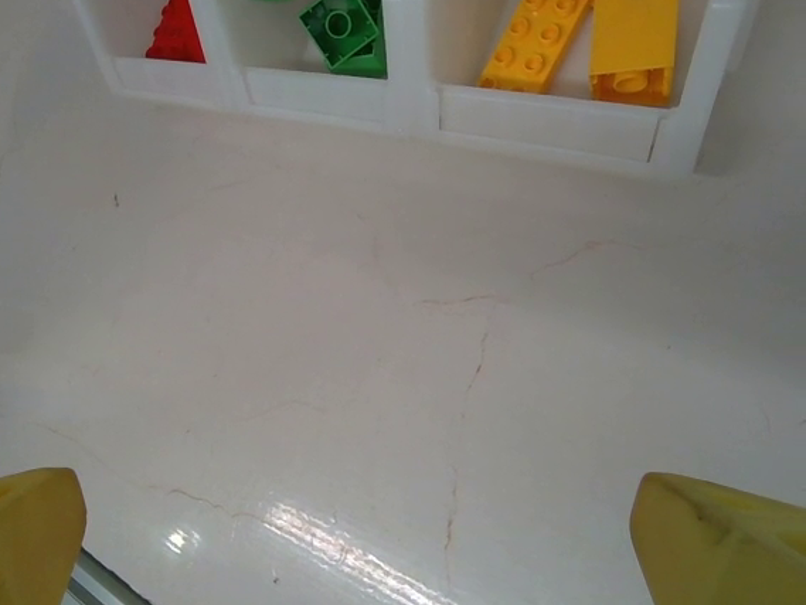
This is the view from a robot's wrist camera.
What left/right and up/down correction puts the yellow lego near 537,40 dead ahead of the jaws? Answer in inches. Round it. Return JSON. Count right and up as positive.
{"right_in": 3, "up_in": 3}

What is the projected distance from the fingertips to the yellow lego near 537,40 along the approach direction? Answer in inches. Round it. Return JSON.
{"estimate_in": 9}

